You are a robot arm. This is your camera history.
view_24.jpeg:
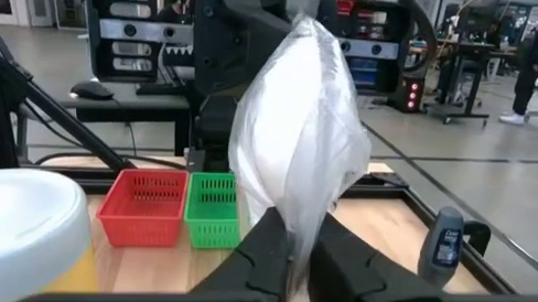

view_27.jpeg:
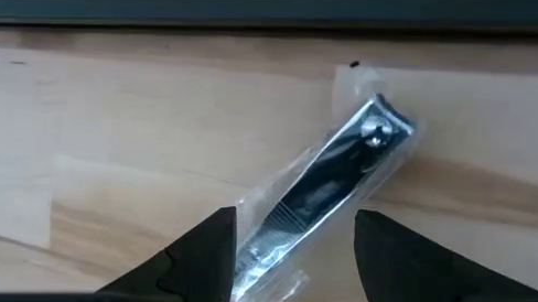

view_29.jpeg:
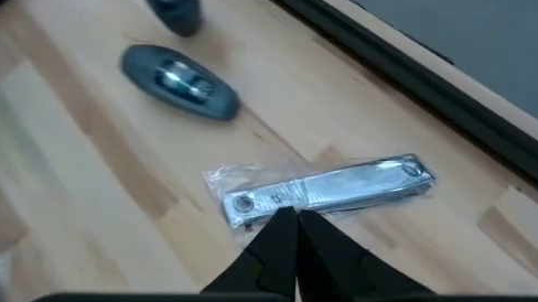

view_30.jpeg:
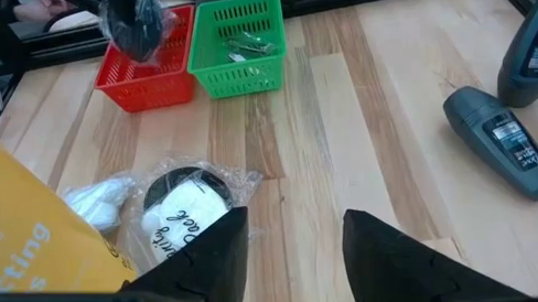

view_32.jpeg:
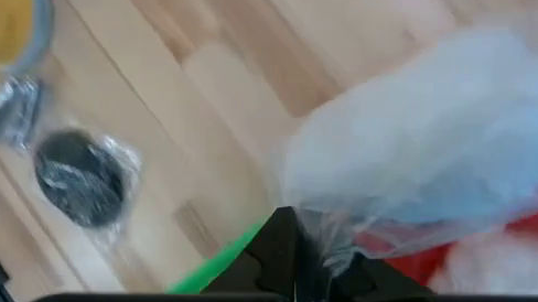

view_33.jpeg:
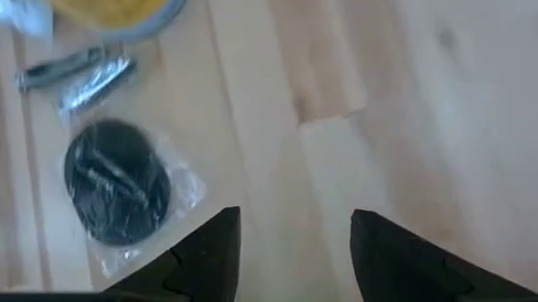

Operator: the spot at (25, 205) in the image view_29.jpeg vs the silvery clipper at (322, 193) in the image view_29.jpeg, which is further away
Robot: spot at (25, 205) in the image view_29.jpeg
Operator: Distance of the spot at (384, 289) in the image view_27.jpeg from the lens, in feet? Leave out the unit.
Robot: 0.3
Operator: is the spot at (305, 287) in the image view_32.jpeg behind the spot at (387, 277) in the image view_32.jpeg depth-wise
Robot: yes
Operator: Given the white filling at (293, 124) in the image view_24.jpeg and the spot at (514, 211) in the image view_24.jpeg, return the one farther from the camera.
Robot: spot at (514, 211) in the image view_24.jpeg
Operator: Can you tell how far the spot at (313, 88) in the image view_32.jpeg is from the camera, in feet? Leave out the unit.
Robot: 0.8
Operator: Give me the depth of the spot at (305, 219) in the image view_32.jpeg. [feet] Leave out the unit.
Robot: 0.3
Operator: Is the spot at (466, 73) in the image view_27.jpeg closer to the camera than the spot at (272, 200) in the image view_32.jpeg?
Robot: yes
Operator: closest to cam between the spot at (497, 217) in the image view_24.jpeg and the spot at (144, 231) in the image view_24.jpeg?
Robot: spot at (144, 231) in the image view_24.jpeg
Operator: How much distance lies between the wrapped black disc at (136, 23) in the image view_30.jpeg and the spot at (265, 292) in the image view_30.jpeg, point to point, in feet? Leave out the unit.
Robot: 1.0
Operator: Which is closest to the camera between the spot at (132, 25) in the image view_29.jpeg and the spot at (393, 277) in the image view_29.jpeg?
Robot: spot at (393, 277) in the image view_29.jpeg
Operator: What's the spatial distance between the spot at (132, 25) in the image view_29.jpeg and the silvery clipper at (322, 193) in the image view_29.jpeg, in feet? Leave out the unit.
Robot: 0.9
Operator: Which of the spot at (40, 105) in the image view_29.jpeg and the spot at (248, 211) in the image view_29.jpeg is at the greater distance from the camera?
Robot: spot at (40, 105) in the image view_29.jpeg
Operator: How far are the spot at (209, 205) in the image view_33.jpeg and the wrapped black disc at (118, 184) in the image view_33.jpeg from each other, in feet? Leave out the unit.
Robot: 0.2
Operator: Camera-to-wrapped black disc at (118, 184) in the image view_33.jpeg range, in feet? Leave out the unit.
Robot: 0.8
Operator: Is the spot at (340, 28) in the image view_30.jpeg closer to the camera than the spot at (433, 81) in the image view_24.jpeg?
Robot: yes
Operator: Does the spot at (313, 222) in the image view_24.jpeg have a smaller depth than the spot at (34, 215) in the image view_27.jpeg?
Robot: yes
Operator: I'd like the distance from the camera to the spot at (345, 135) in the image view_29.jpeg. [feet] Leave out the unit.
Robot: 1.0
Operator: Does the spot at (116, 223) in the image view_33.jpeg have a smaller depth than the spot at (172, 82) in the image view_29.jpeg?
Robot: yes
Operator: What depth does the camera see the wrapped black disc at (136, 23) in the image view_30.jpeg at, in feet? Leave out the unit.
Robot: 1.3
